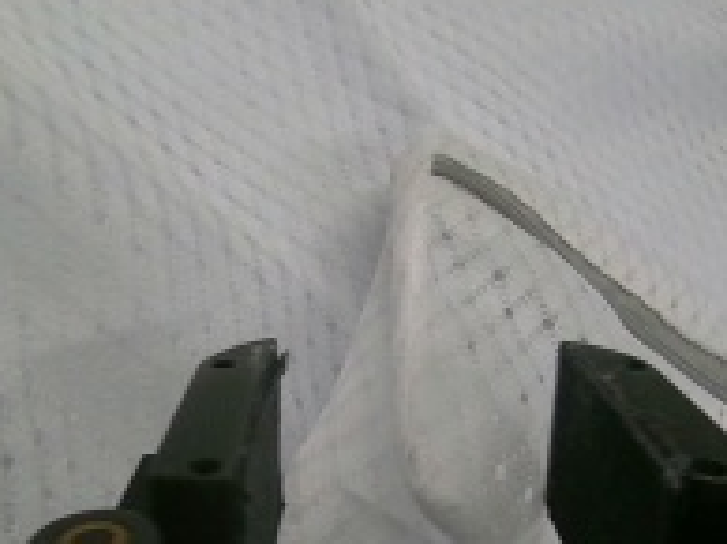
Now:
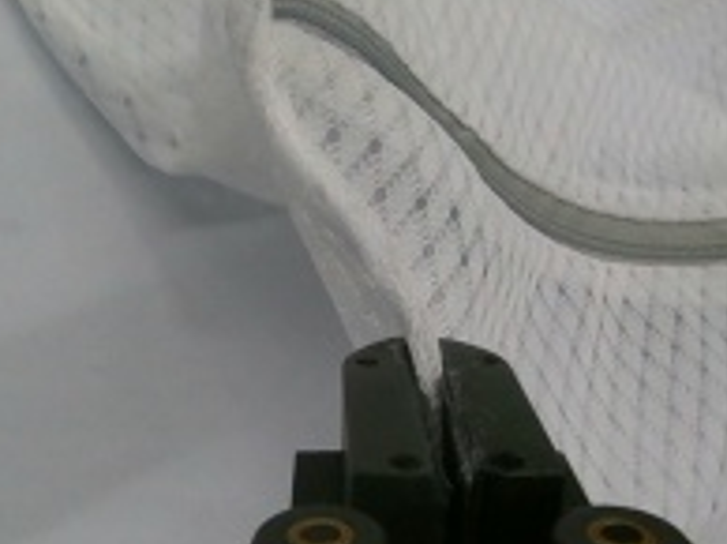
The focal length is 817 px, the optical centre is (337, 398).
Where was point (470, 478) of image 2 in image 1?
on the gripper
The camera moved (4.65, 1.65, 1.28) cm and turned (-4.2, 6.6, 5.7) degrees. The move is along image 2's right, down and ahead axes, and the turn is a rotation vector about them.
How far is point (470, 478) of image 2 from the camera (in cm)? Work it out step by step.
Match in image 1: it moves with the camera, so can't triangulate
Depth ≈ 8.2 cm
